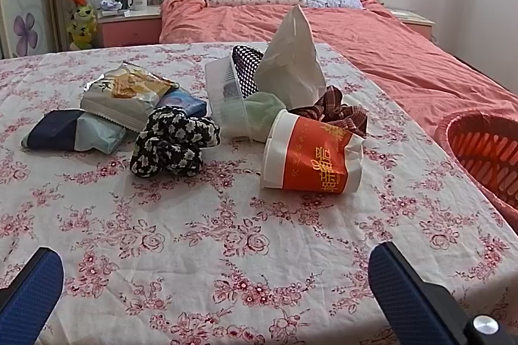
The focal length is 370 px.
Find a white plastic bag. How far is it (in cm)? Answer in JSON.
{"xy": [290, 71], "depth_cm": 39.0}
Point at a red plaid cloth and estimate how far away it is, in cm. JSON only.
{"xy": [350, 117], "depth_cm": 37.6}
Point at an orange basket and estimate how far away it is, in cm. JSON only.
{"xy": [516, 166], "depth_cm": 46.2}
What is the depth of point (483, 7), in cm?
244.5
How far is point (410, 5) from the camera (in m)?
2.691
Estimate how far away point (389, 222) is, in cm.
27.7
